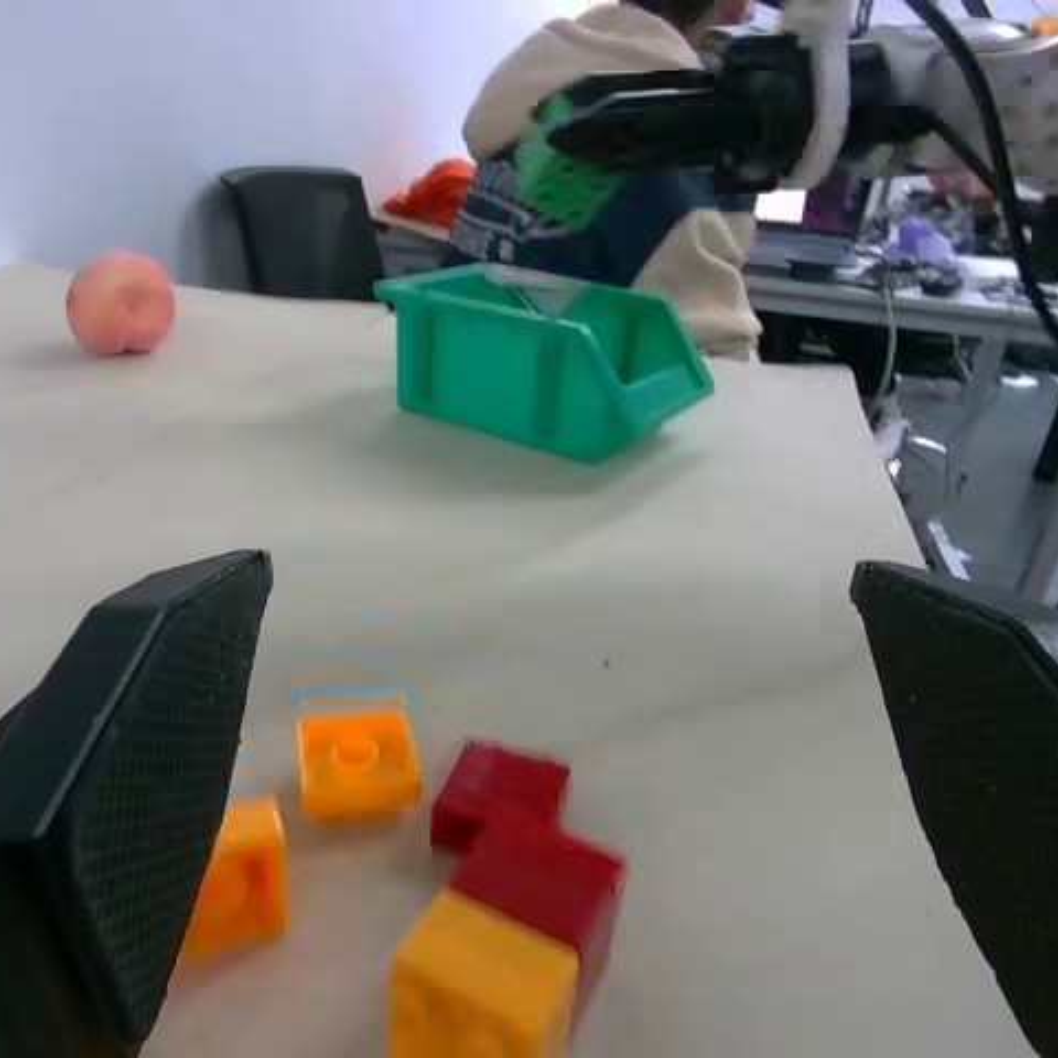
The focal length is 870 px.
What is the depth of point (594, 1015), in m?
0.192
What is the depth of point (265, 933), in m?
0.200
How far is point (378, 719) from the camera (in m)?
0.255
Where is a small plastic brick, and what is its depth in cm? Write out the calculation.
Position in the image: (481, 986)
Opposite edges: (394, 973), (576, 980)
Apparent size = √((576 − 394)² + (980 − 973)²) = 182 px
Actual size ≈ 3.5 cm
Depth = focal length × actual size ÷ apparent size = 870 × 3.5 ÷ 182 = 16.7 cm
